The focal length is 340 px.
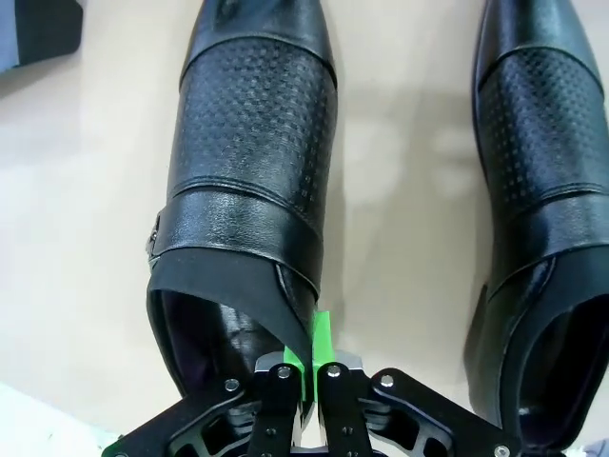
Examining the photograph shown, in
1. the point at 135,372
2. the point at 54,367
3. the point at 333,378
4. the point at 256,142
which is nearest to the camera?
the point at 333,378

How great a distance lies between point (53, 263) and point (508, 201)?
33.4cm

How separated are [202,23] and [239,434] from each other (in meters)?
0.184

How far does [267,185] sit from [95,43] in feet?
0.648

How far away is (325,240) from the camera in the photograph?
205mm

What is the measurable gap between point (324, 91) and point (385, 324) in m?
0.146

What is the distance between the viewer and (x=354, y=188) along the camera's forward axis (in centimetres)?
19.4

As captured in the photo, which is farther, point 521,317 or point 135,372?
point 135,372

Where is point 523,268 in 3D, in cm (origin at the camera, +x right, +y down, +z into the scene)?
(8.7, 1.4, 11.7)

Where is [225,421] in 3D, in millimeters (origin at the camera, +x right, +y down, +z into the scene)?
(-23, 55, 90)

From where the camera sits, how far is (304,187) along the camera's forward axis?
5.18 inches

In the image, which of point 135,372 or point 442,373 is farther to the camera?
point 135,372

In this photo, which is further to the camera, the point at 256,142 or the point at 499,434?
the point at 256,142

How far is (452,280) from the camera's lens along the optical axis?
0.199 metres

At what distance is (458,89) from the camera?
0.557 feet

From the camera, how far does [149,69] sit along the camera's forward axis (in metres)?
0.193

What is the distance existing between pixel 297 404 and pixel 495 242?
0.121 m

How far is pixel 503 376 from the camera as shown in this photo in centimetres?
12.2

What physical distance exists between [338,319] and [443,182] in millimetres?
107

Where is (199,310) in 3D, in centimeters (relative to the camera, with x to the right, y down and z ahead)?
(-4.4, 3.2, 13.7)

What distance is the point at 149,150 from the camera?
8.16 inches

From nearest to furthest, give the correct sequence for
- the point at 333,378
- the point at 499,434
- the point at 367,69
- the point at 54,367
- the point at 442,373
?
the point at 499,434 < the point at 333,378 < the point at 367,69 < the point at 442,373 < the point at 54,367

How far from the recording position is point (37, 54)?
15.7 cm
